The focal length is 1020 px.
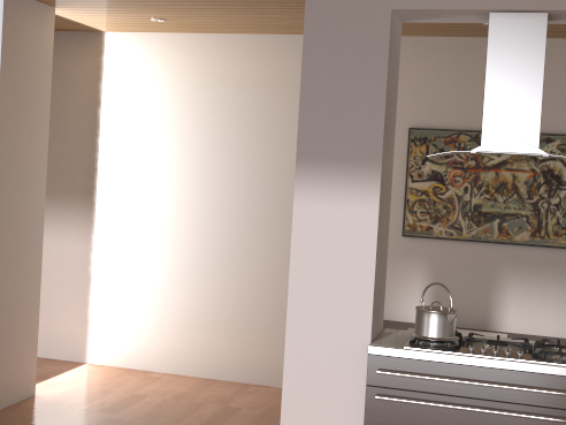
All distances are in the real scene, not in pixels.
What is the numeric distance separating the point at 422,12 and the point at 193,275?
3833 millimetres

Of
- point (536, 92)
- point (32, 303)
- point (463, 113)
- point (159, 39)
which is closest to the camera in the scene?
point (536, 92)

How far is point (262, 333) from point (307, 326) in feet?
10.3

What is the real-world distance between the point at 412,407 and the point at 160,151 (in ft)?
13.1

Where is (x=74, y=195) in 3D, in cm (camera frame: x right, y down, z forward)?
(-171, -14, 825)

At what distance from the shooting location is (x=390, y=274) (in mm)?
7669

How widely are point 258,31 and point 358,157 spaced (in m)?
3.22

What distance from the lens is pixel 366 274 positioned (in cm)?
474

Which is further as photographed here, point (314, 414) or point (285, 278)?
point (285, 278)

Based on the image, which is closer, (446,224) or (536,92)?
(536,92)

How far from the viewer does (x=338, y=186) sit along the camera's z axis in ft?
15.6

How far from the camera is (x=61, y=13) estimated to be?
7186mm

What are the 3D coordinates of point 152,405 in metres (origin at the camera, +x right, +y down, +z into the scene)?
(-0.90, 1.33, 6.99)

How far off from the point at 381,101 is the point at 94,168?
4.02m

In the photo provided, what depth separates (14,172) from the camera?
21.4 ft

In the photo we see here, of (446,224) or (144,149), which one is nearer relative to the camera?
(446,224)

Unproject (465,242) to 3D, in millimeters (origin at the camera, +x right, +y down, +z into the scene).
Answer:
(1311, 215, 7536)

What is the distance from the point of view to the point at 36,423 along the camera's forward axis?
6.31 meters

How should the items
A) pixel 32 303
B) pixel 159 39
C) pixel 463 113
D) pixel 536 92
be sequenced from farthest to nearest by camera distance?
pixel 159 39 → pixel 463 113 → pixel 32 303 → pixel 536 92

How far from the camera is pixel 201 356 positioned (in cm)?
803

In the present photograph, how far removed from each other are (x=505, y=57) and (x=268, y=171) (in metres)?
3.42

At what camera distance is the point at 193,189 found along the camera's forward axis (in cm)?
801

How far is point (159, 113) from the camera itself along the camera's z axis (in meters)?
8.05
